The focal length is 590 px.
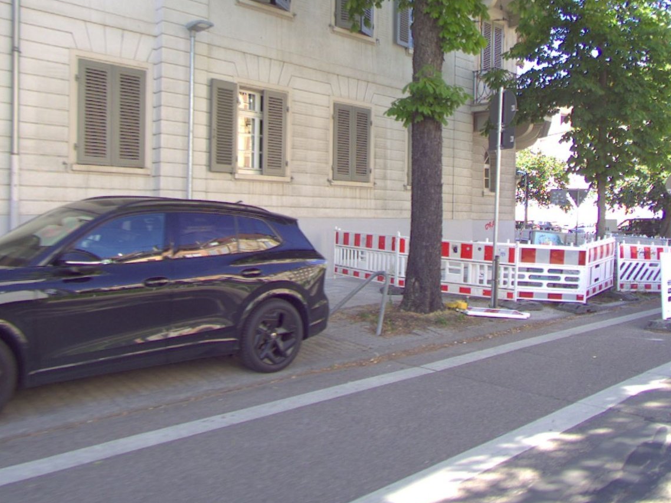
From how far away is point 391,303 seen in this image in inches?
356

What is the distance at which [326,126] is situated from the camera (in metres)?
12.7

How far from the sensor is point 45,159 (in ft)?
29.6

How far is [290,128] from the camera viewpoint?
12.0m

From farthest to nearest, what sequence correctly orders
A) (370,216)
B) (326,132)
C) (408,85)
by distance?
(370,216) → (326,132) → (408,85)

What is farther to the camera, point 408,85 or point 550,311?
point 550,311

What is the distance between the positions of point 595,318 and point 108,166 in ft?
27.1

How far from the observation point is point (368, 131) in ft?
44.5

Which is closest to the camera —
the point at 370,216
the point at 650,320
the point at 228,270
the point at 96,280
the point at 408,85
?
the point at 96,280

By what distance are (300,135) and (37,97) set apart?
16.9 feet

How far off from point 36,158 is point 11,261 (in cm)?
527

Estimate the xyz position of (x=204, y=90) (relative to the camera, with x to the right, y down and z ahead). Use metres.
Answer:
(-2.43, -2.87, 10.61)

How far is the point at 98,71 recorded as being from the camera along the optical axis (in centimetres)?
950

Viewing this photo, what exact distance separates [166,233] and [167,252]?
0.16 m

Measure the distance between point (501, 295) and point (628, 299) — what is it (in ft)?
10.9

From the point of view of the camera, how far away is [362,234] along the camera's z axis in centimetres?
1176

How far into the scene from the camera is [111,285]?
4.61 meters

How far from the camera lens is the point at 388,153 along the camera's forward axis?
14113 mm

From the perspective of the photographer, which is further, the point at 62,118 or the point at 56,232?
the point at 62,118

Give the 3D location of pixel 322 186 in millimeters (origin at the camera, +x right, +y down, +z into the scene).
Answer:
(-292, -1368, 12716)

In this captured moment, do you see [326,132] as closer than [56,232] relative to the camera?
No

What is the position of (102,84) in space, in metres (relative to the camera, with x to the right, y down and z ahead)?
(-3.89, -2.68, 9.51)

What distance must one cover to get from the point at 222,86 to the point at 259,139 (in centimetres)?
141
